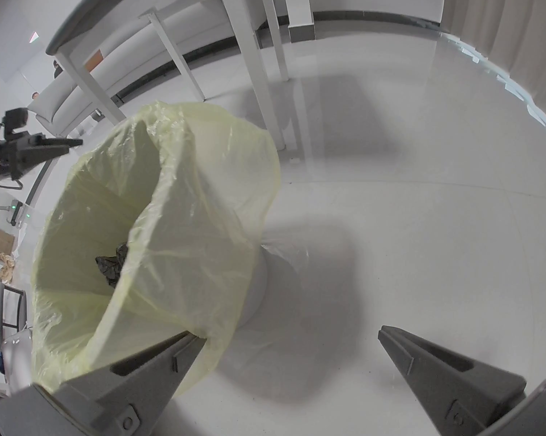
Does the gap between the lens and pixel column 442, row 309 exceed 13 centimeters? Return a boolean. True
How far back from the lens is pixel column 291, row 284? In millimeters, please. I'd estimate 276 millimeters.
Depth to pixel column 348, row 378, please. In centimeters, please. It's 19.1 centimeters away.
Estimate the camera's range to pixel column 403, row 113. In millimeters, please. The camera is 387 millimeters from pixel column 403, row 113.
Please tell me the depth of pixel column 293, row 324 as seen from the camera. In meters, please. The camera is 0.248 meters from pixel column 293, row 324.
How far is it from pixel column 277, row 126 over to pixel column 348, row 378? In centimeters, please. Around 45.2 centimeters, point to point.
